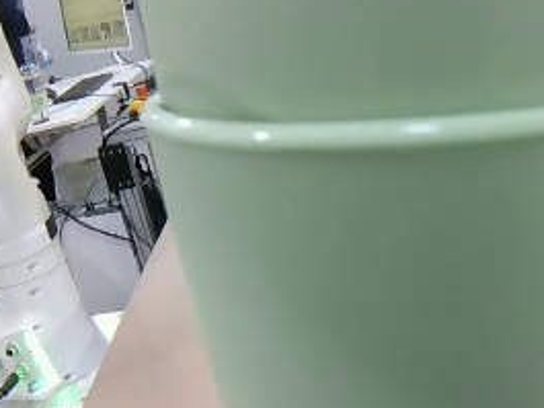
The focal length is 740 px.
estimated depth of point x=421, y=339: 7.1 centimetres
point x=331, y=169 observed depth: 6.7 centimetres
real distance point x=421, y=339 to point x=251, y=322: 2.0 centimetres
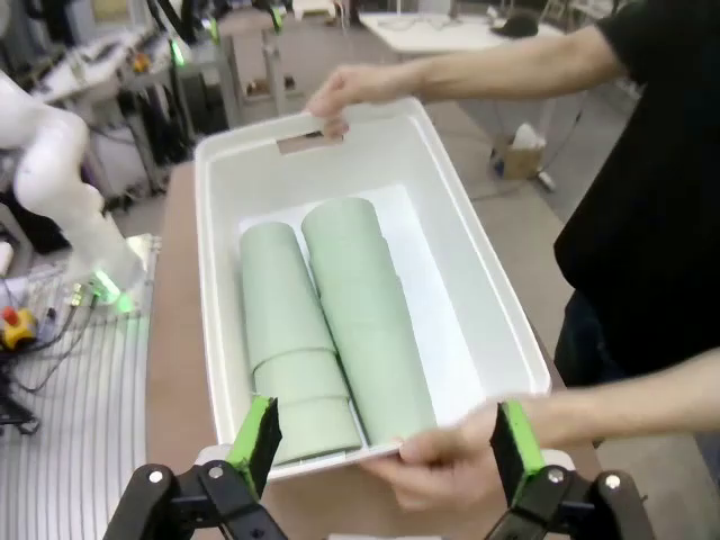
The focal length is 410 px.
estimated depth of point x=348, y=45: 390.3 centimetres
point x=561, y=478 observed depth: 8.3 centimetres
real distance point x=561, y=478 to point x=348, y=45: 467.9 centimetres
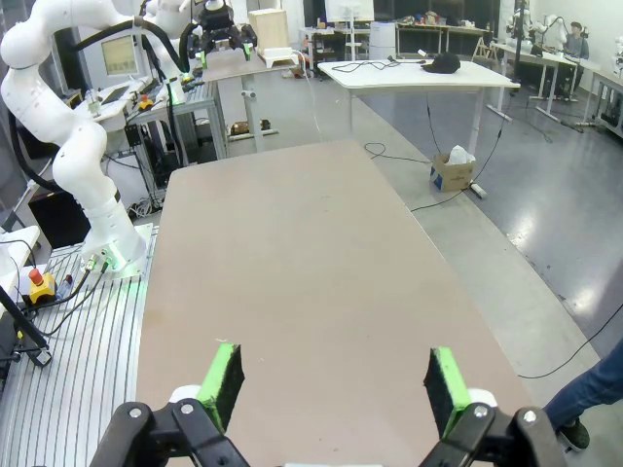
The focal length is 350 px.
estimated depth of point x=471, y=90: 172.4 centimetres
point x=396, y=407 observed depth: 45.7 centimetres
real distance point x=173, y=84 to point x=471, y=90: 194.5 centimetres
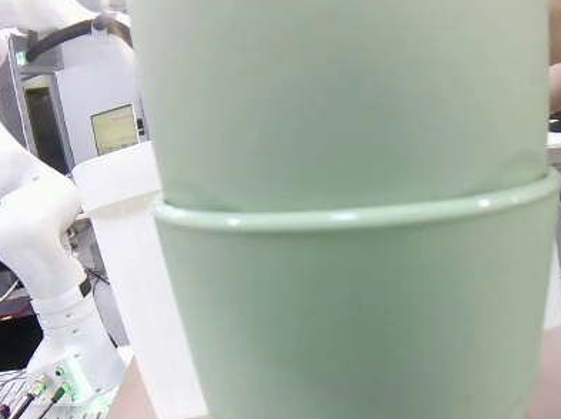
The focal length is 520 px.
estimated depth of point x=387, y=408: 6.6 centimetres
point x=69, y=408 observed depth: 83.1 centimetres
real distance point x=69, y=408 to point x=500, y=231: 94.5 centimetres
